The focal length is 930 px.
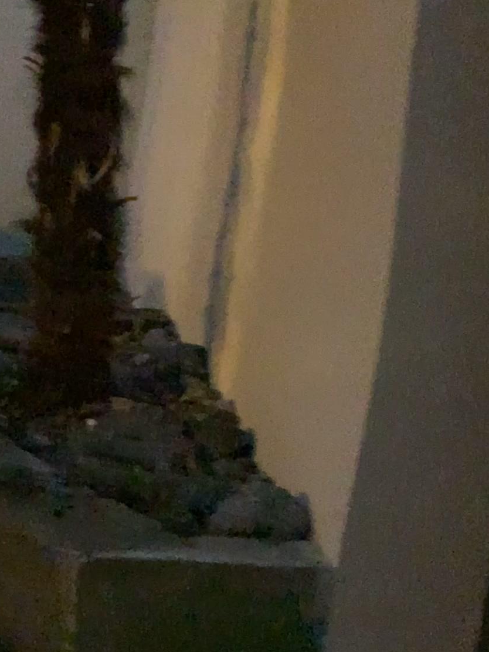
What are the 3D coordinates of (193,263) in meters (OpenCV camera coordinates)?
(-0.25, -0.30, 4.51)

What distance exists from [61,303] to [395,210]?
1395 mm

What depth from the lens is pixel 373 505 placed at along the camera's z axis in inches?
82.8

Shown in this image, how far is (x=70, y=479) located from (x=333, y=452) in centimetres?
71

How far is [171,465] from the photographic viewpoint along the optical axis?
8.62 ft

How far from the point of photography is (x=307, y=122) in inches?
110

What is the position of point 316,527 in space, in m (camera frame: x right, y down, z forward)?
(0.18, 0.50, 2.34)

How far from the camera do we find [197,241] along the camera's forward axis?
4.49m

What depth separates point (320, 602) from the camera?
7.08ft

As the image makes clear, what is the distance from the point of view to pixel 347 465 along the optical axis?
88.3 inches

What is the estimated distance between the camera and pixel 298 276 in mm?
2720

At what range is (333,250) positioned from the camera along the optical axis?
8.06ft

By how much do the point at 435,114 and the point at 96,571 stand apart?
1.24m

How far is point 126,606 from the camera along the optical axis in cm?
212

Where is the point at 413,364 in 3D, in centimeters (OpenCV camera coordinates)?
(37, 8, 204)
